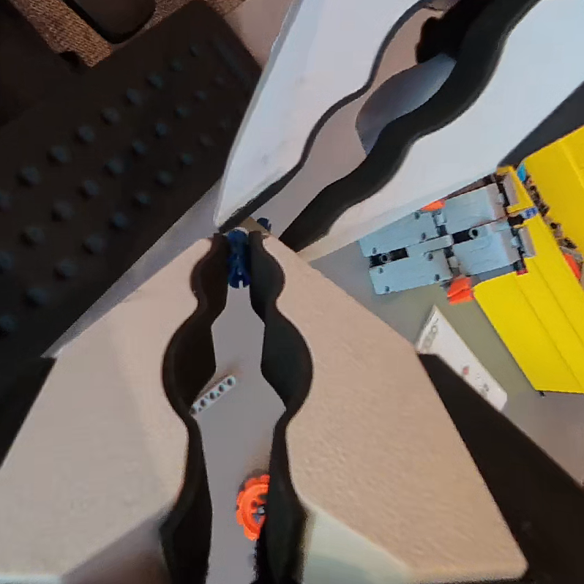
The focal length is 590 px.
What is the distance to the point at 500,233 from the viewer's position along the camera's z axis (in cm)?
40.9

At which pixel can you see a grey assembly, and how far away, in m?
[442,246], 0.433 m

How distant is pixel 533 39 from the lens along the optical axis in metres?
0.14

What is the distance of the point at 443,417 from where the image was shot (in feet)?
0.28

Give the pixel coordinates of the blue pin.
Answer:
[236,265]

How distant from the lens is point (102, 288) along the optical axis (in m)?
0.32

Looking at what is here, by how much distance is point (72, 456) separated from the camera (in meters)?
0.08
